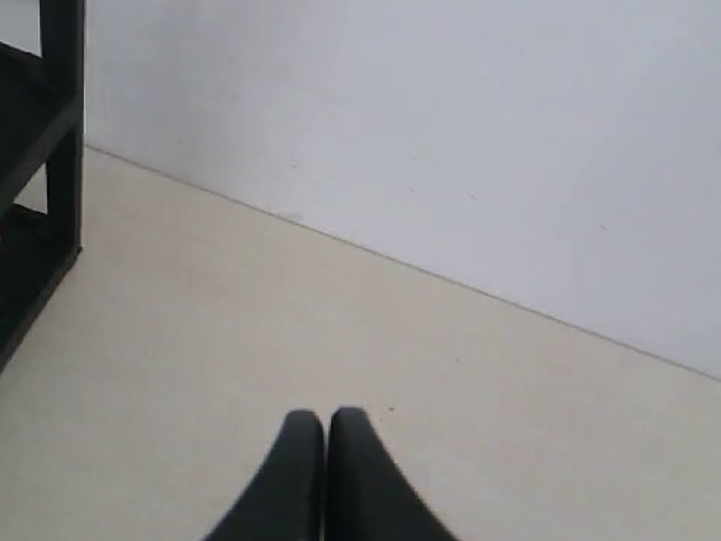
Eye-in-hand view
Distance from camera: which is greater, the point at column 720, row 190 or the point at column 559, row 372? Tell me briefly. Looks like the point at column 559, row 372.
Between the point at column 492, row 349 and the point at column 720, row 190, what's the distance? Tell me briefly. About 221 millimeters.
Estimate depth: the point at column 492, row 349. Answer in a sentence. It's roughly 649 millimeters from the lens.
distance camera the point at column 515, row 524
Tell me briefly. About 559 millimeters.
